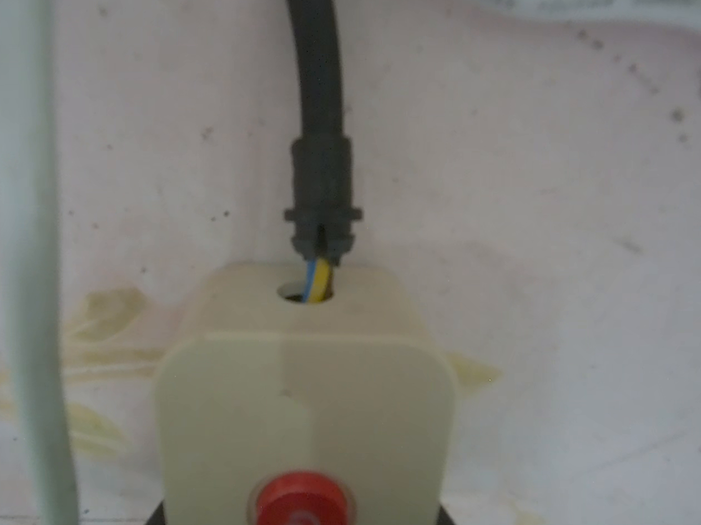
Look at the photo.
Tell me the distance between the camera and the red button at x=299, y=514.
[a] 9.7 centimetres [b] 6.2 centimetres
[b]

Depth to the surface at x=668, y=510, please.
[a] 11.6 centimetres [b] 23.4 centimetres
[a]

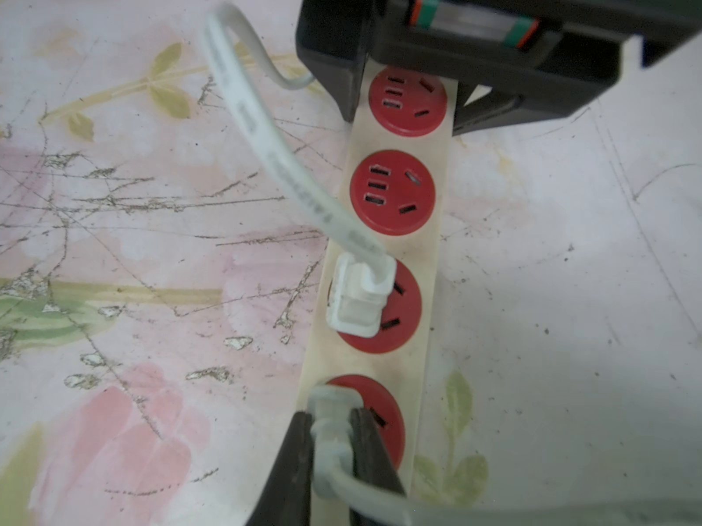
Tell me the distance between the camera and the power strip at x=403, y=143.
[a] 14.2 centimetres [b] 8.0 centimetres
[a]

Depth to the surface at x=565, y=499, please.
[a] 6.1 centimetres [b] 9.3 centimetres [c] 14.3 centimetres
[c]

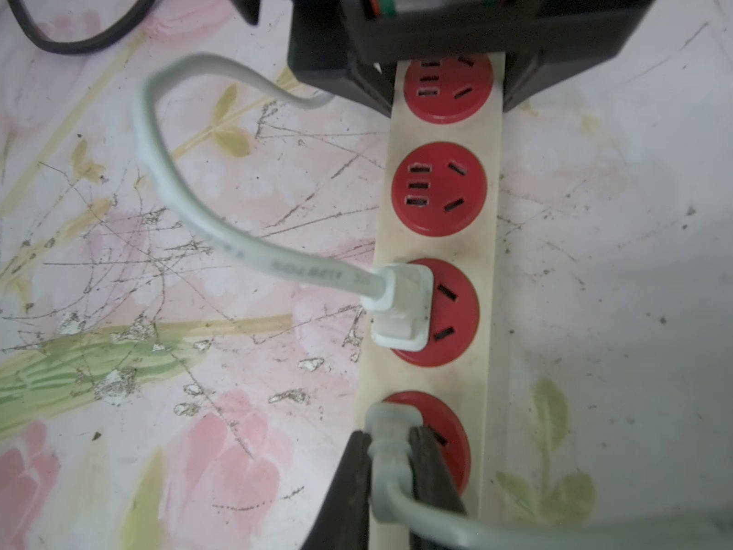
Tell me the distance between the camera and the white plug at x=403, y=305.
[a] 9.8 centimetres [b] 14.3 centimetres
[a]

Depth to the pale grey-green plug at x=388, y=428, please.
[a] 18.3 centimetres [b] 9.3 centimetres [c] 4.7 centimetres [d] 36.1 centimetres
[b]

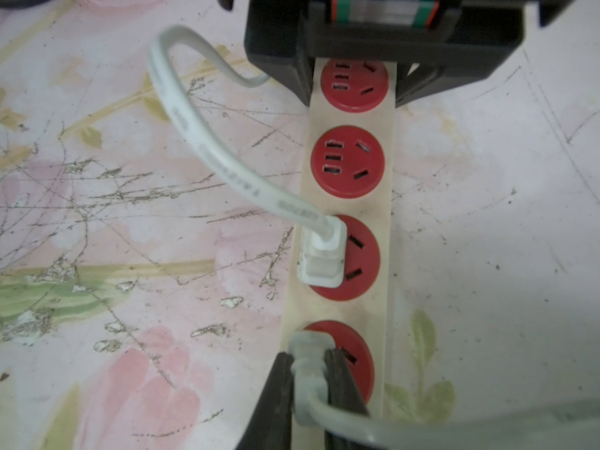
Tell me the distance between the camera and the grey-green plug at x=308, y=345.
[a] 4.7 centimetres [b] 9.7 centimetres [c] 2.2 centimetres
[b]

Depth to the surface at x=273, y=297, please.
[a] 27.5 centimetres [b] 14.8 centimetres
[b]

